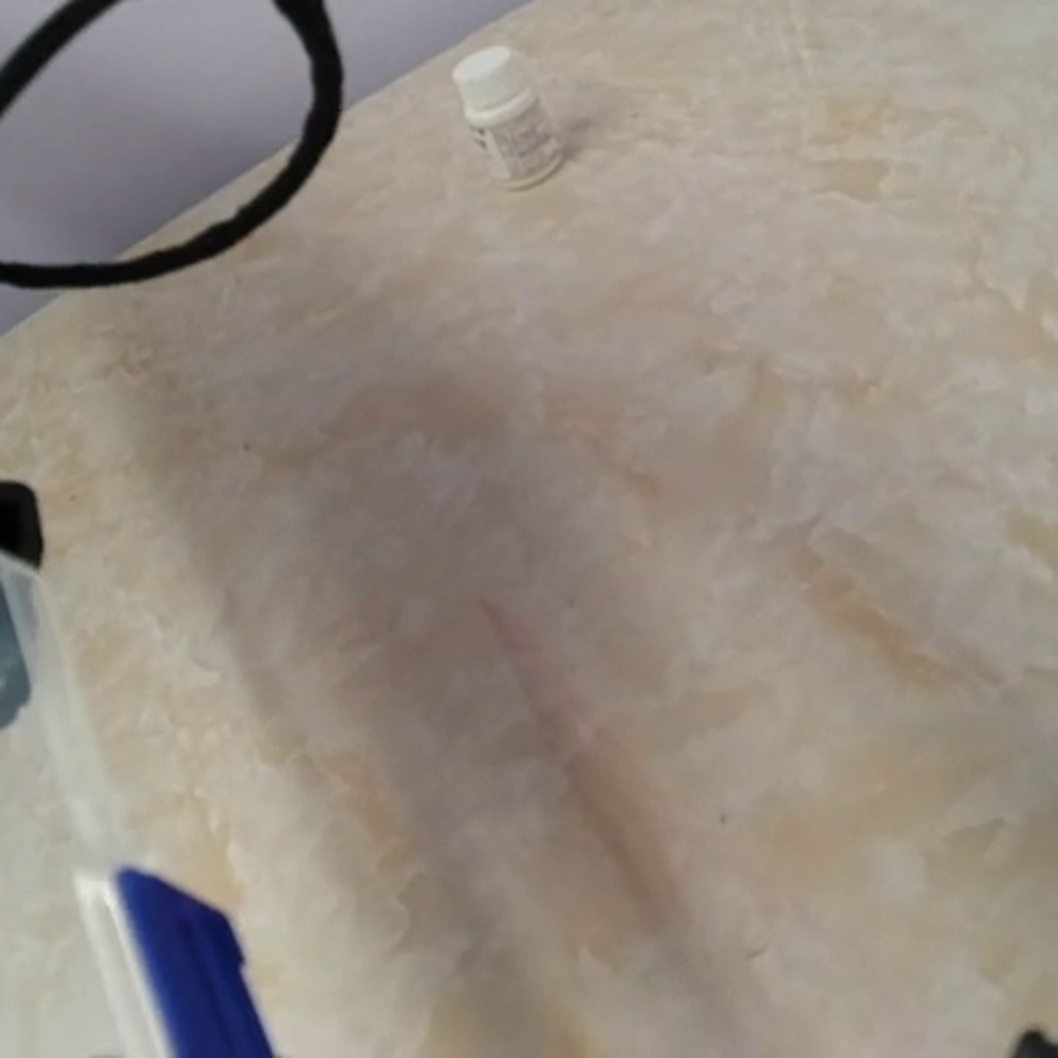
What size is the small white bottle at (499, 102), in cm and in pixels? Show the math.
True span ≈ 6.4 cm
Edge pixels: (474, 54), (539, 179)
Apparent span = √((539 − 474)² + (179 − 54)²) = 141 px
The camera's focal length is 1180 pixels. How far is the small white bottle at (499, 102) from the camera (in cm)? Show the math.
Distance from the camera = focal length × true span ÷ apparent span = 1180 × 6.4 ÷ 141 = 53.6 cm
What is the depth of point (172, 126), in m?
0.683
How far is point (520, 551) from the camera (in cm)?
37.6
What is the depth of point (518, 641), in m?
0.351
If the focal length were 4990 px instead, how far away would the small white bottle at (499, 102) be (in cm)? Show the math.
Distance from the camera = focal length × true span ÷ apparent span = 4990 × 6.4 ÷ 141 = 226.5 cm
